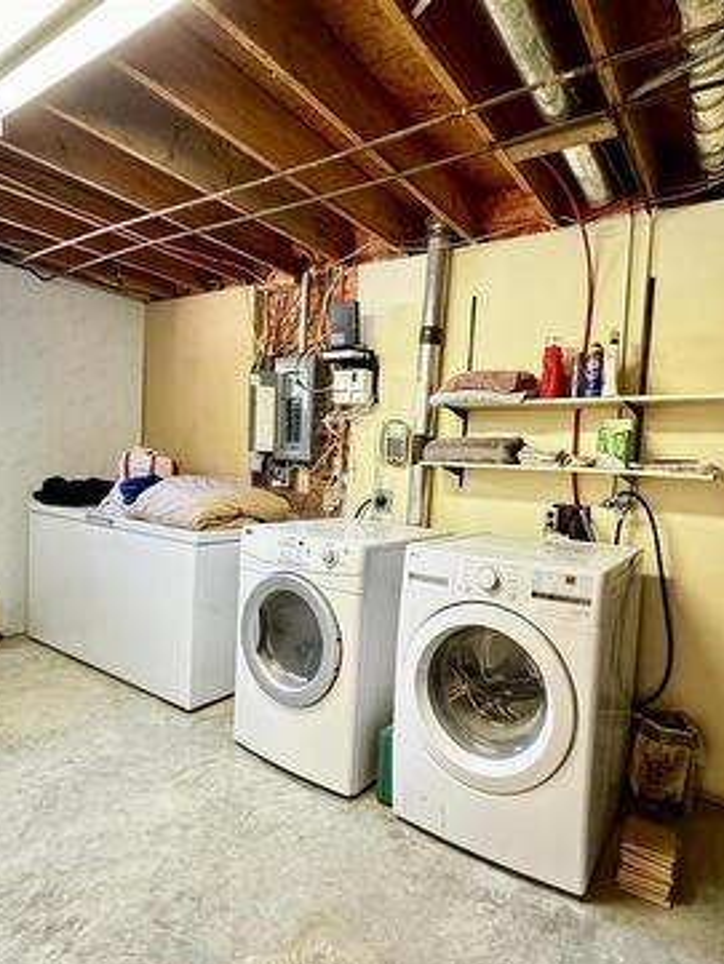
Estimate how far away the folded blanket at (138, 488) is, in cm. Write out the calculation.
Endpoints: (122, 503), (157, 474)
Real size: about 24.9 cm
Size in the image = sqrt((157 - 122)^2 + (503 - 474)^2) = 45 px
Focal length: about 560 px
Depth = focal length * real size / size in the image = 560 * 24.9 / 45 = 309.9 cm
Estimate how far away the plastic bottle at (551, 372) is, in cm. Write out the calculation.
Endpoints: (553, 339), (553, 398)
Real size: about 24.2 cm
Size in the image = 398 - 339 = 59 px
Depth = focal length * real size / size in the image = 560 * 24.2 / 59 = 229.7 cm
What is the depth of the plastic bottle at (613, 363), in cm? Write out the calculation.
Endpoints: (614, 330), (610, 396)
Real size: about 25.7 cm
Size in the image = sqrt((614 - 610)^2 + (396 - 330)^2) = 66 px
Depth = focal length * real size / size in the image = 560 * 25.7 / 66 = 218.1 cm
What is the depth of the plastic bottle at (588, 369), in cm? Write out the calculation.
Endpoints: (592, 343), (591, 397)
Real size: about 21.4 cm
Size in the image = sqrt((592 - 591)^2 + (397 - 343)^2) = 54 px
Depth = focal length * real size / size in the image = 560 * 21.4 / 54 = 221.9 cm
